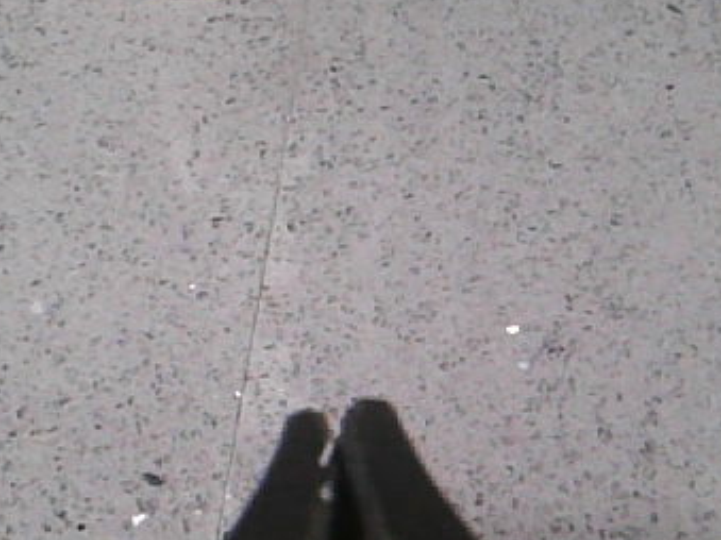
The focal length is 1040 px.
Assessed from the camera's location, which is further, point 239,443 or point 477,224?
point 477,224

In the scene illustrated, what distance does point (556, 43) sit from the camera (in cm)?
34.2

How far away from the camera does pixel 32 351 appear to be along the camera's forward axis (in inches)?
11.35

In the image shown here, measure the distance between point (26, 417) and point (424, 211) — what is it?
12.6 centimetres

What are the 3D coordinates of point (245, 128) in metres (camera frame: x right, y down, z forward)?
(-0.036, -0.044, 0.323)

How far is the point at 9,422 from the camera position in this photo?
0.917 ft

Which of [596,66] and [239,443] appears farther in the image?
[596,66]

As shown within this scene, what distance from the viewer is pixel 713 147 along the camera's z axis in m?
0.324

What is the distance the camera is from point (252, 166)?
31.7 centimetres

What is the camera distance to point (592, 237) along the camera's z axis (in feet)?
1.013

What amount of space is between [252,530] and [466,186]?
9.32 inches

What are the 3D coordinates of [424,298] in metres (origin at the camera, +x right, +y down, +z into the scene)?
(0.018, 0.008, 0.299)

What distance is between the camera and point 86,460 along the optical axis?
275 mm

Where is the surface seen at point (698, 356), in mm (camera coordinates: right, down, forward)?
(92, 23, 293)

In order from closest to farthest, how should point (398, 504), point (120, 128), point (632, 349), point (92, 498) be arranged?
point (398, 504) → point (92, 498) → point (632, 349) → point (120, 128)

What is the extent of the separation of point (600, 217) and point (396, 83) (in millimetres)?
77

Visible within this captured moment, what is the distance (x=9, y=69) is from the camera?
0.331 m

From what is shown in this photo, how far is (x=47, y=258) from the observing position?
0.301 meters

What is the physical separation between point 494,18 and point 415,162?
65 millimetres

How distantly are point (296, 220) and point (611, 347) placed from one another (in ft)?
0.316

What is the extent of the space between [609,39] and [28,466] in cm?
22.2

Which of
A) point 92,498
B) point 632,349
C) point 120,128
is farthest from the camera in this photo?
point 120,128
